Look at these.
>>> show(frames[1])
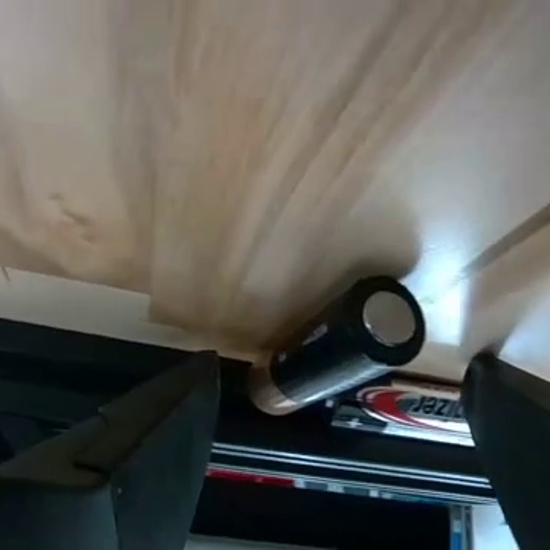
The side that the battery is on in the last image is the right.
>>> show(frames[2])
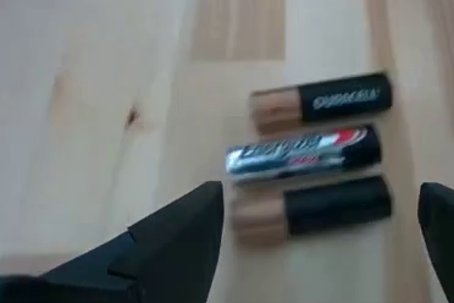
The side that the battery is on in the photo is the right.
